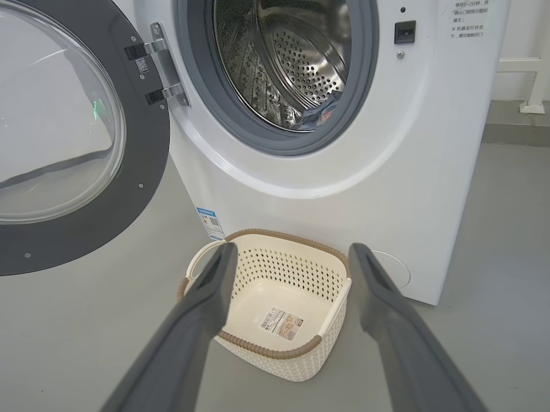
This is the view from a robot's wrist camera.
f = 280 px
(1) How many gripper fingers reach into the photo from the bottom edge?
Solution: There are two gripper fingers.
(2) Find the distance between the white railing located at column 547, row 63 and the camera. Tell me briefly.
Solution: Around 77.1 centimetres.
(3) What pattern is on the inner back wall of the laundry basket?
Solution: Rows of small holes
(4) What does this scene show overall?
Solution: A white front-loading washing machine stands on a grey floor with its round door swung open to the left. A cream laundry basket with a brown rim sits on the floor in front of it, between two grey gripper fingers. Part of a white railing is visible in the background at the upper right.
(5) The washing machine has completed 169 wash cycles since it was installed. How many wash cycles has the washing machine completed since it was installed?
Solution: The washing machine has completed 169 wash cycles.
